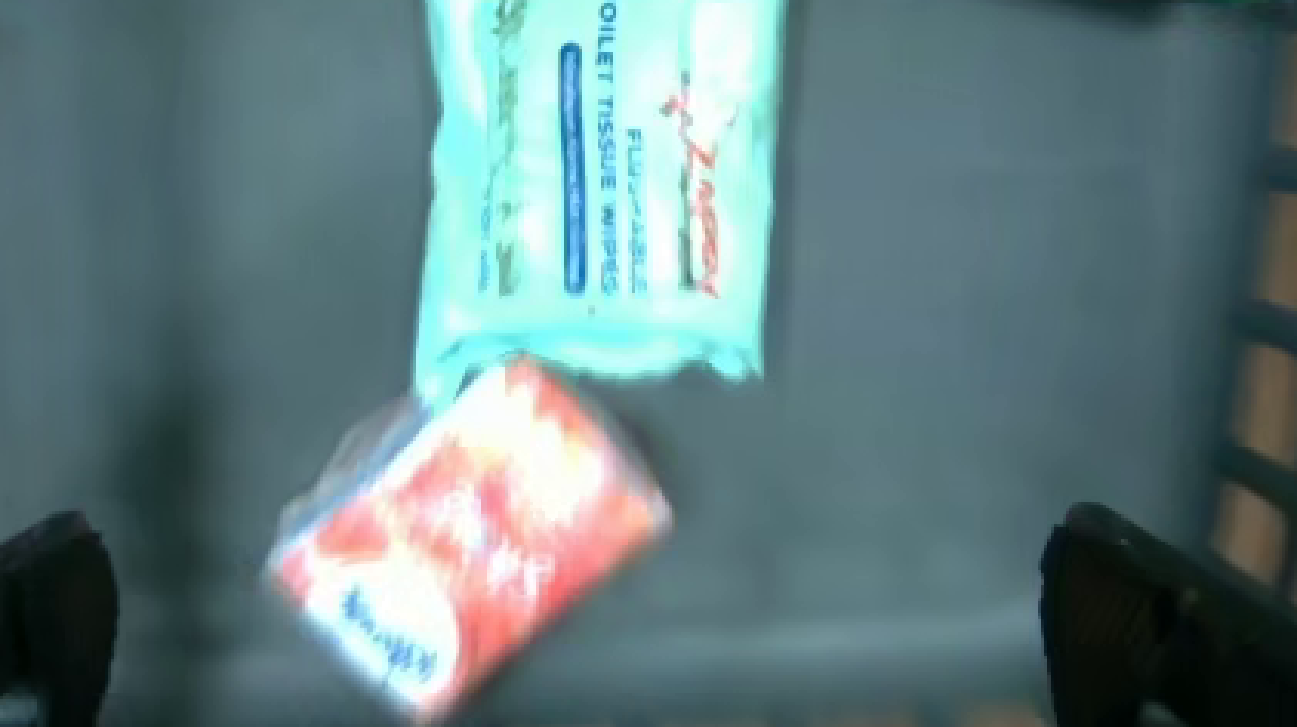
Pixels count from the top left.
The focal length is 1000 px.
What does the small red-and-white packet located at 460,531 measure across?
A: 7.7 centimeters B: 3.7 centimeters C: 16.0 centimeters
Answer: A
